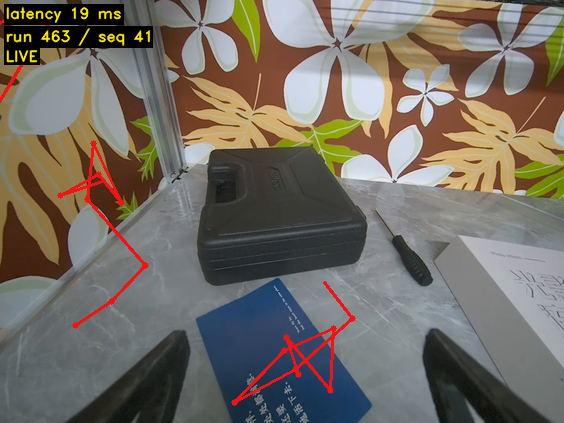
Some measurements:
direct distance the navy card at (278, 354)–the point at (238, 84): 42.1 centimeters
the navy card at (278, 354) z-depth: 21.9 centimeters
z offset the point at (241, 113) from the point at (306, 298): 22.0 centimeters
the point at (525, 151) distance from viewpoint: 42.9 centimeters
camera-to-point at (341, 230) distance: 26.3 centimeters
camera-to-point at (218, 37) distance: 42.0 centimeters
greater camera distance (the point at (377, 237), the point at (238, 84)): the point at (238, 84)
